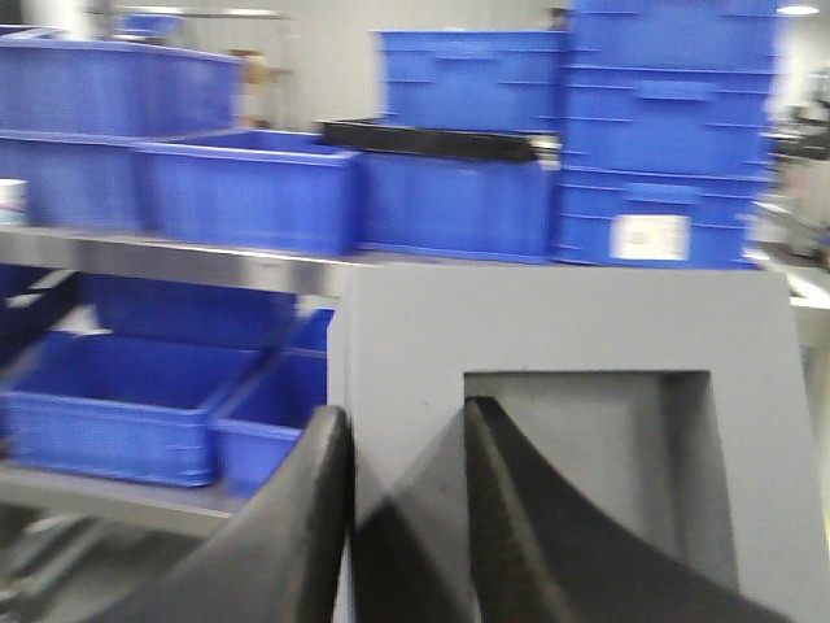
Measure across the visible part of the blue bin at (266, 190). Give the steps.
Real size ≈ 34.3 cm
Endpoints: (148, 180), (357, 198)
Size in the image = √((357 − 148)² + (198 − 180)²) = 210 px
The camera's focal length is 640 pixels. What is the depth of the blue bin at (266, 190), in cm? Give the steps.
Depth = focal length × real size / size in the image = 640 × 34.3 / 210 = 104.5 cm
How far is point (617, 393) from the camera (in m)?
0.142
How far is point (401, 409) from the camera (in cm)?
11.5
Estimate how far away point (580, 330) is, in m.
0.124
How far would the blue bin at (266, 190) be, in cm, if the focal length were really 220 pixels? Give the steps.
Depth = focal length × real size / size in the image = 220 × 34.3 / 210 = 35.9 cm
